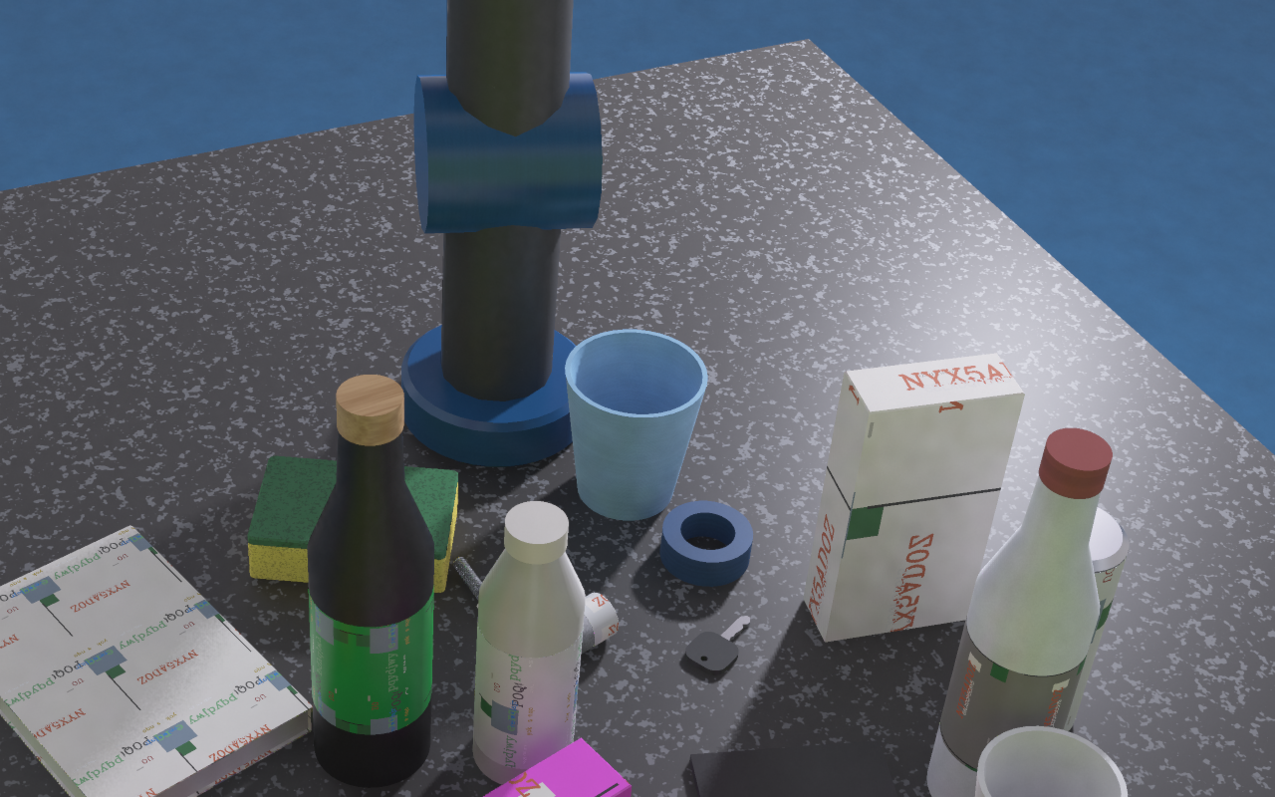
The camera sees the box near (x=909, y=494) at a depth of 42 inches.
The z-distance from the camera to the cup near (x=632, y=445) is 45 inches.
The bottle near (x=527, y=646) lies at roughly 37 inches from the camera.
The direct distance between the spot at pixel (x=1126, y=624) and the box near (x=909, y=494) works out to 7 inches.
